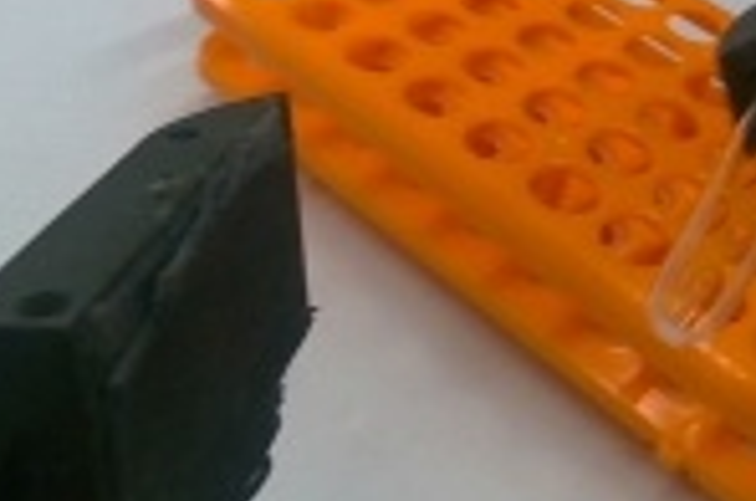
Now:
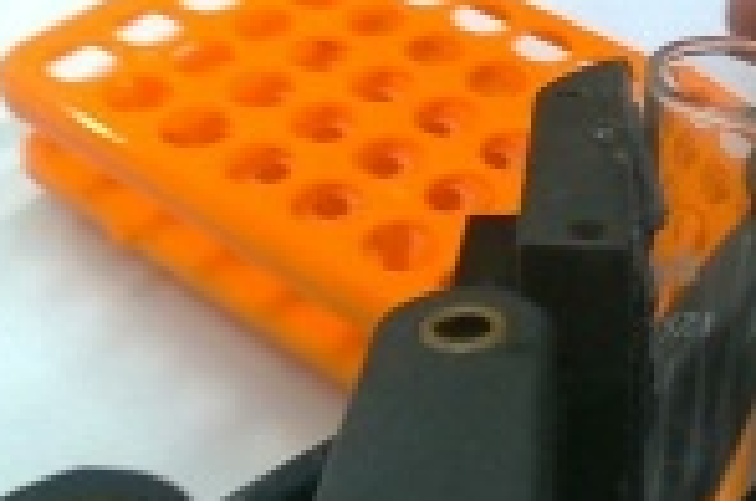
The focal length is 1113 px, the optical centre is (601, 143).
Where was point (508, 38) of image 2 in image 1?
[660, 14]
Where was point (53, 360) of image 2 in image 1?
hidden
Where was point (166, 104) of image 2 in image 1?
[346, 27]
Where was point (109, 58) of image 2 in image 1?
out of view
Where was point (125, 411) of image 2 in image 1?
hidden
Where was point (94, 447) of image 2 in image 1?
hidden
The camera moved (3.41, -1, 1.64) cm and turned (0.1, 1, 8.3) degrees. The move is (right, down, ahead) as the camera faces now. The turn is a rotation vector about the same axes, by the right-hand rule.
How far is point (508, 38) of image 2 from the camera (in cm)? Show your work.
Match in image 1: (660, 14)
Lens distortion: small
With the camera's turn undone = (660, 14) rotated by (-0.1, -1, -8.3) degrees = (622, 10)
Parallax in x = 622 − 508 = 114 px
Pixels from centre = 622 − 601 = 21 px
Depth = (focal length × move right − pixels from centre × move ahead) ÷ parallax = (1113 × 3.41 − 21 × 1.64) ÷ 114 = (3795.33 − 34.44) ÷ 114 = 3760.89 ÷ 114 = 33.0 cm
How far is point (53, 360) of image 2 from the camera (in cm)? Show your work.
Match in image 1: hidden, so can't triangulate
Estimated depth ≈ 27.9 cm
